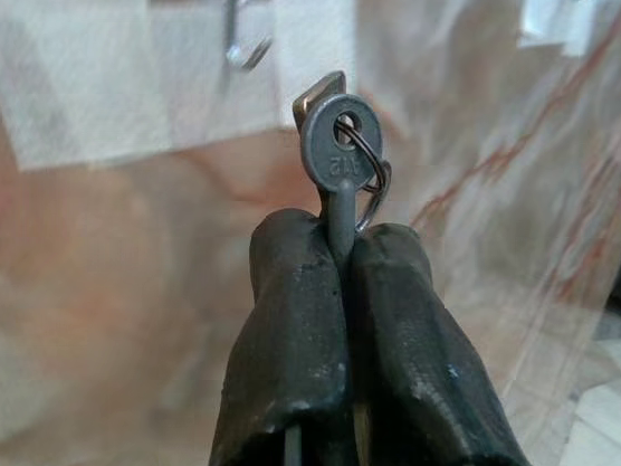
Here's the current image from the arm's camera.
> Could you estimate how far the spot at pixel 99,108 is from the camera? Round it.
10 cm.
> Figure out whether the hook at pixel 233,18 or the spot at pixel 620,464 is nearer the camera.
The hook at pixel 233,18.
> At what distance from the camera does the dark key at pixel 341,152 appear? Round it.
9 cm.
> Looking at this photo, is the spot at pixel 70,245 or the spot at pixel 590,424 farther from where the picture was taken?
The spot at pixel 590,424.
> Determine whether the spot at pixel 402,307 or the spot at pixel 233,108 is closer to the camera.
The spot at pixel 402,307.
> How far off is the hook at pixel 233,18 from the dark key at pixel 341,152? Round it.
5 cm.
